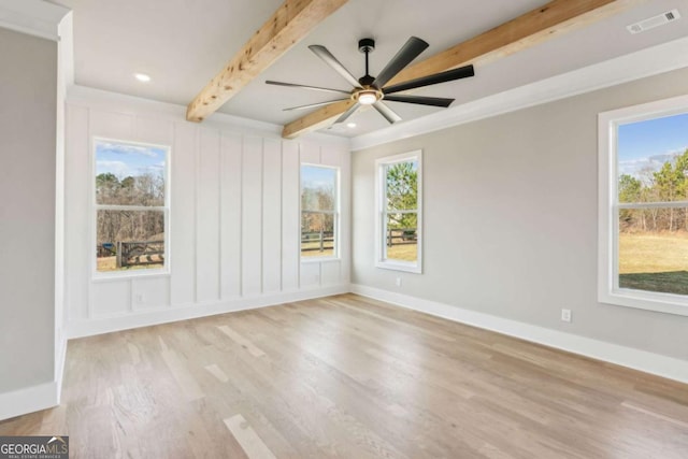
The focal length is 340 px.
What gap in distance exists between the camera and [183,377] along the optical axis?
9.29 feet

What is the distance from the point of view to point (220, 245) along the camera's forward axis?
4.82 m

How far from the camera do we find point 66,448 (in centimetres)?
194

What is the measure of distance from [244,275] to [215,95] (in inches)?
102

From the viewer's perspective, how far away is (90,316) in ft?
12.8

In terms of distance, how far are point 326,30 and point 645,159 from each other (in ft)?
10.3

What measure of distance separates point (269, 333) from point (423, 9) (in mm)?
3518

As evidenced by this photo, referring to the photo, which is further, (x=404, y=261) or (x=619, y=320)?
(x=404, y=261)

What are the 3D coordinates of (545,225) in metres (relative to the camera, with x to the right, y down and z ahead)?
(2.21, -0.05, 3.69)

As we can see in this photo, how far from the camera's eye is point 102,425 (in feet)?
7.11

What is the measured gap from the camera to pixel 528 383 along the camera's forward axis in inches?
109

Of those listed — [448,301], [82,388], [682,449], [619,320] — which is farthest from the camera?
[448,301]

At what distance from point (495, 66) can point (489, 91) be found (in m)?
0.66

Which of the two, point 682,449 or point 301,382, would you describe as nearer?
point 682,449

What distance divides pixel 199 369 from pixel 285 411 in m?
1.10

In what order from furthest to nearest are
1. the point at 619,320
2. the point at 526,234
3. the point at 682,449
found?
the point at 526,234 → the point at 619,320 → the point at 682,449

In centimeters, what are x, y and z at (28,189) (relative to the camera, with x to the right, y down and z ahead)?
(-221, -28, 235)

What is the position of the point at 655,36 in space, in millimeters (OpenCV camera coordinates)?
(2480, -1542, 2678)

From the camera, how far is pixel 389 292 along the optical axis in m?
5.52

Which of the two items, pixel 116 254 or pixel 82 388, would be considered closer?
pixel 82 388

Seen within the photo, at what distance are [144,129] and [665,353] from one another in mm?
5956

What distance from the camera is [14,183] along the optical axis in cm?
230

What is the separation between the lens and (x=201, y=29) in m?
2.68
